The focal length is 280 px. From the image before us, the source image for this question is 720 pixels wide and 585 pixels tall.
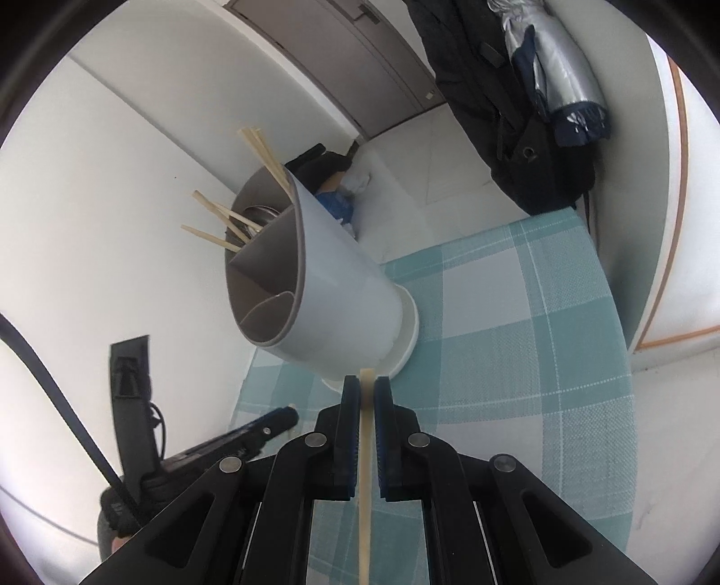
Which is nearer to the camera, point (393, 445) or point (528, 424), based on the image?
point (393, 445)

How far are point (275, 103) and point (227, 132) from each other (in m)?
0.572

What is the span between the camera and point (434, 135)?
1452 mm

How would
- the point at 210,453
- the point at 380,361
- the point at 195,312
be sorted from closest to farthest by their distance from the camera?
the point at 210,453
the point at 380,361
the point at 195,312

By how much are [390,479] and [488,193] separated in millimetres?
1048

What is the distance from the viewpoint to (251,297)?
0.219m

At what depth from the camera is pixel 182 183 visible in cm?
94.1

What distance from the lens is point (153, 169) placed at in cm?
81.9

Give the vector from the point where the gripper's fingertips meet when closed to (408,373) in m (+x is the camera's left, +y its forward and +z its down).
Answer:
(-0.032, 0.092, 0.013)

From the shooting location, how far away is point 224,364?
3.418 ft

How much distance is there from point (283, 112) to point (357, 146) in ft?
2.722

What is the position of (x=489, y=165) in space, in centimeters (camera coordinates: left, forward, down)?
(-17.6, 33.3, -21.2)

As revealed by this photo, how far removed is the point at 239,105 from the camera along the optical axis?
4.021 ft

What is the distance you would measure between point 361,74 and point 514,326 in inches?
95.18

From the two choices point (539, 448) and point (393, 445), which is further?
point (539, 448)

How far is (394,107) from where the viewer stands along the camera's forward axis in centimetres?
186.7

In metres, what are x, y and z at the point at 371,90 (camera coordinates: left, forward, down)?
(-0.030, 1.753, -1.831)

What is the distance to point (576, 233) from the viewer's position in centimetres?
17.6

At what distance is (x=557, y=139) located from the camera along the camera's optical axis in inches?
8.06

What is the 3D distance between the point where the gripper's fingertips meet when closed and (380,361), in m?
0.082

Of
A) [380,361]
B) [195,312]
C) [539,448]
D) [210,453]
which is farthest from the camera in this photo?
[195,312]

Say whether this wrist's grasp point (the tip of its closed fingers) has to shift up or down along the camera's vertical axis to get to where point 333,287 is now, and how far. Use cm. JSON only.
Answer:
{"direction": "up", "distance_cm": 5.2}

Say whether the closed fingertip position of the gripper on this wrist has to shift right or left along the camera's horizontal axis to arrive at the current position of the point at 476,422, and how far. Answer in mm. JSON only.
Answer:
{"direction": "right", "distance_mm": 71}

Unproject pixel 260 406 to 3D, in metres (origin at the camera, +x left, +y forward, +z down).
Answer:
(0.138, 0.324, 0.120)

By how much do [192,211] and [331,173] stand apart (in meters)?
0.703

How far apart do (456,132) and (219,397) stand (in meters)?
1.821

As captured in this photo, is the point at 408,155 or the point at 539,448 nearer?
the point at 539,448
